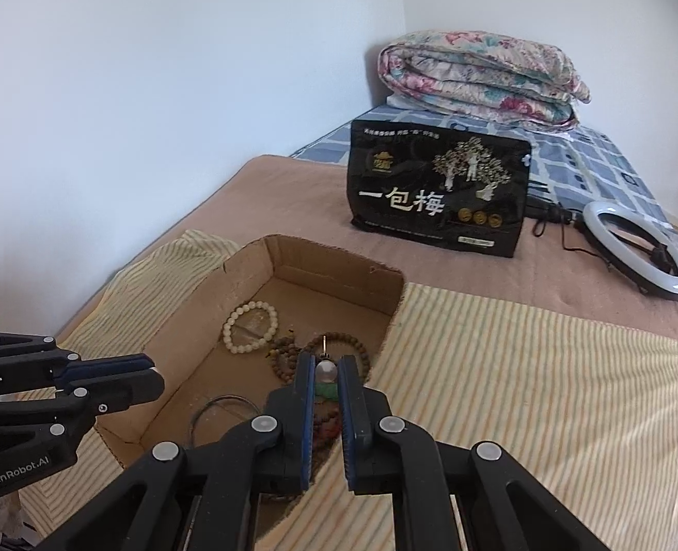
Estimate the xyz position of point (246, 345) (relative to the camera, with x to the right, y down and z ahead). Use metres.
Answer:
(-0.091, 0.069, 0.298)

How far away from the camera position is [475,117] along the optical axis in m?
0.925

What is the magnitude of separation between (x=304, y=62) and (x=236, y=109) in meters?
0.274

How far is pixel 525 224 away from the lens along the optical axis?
1.427 feet

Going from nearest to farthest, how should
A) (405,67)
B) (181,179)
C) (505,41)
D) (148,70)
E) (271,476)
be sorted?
1. (271,476)
2. (148,70)
3. (181,179)
4. (505,41)
5. (405,67)

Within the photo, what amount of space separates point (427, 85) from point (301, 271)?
0.925m

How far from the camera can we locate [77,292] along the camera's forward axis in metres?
0.369

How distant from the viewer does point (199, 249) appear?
1.390 feet

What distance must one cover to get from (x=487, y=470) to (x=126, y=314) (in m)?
0.428

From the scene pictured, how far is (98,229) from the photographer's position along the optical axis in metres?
0.383

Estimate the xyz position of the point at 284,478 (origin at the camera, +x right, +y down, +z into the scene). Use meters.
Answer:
(-0.012, 0.048, 0.064)

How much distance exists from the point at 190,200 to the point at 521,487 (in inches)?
23.84

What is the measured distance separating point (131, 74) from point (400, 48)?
2.809 feet

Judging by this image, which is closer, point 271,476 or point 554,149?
point 271,476

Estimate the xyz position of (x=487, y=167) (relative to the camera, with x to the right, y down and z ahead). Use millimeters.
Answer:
(182, -130, 340)

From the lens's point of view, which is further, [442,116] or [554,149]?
[442,116]

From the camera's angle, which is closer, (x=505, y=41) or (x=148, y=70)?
(x=148, y=70)

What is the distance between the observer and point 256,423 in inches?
3.02

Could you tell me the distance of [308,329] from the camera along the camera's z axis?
1.014 feet

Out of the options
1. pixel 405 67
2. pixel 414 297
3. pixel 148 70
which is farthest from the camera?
pixel 405 67

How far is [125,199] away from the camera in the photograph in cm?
41.3

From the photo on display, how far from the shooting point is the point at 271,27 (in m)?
0.544

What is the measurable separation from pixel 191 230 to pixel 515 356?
0.465m
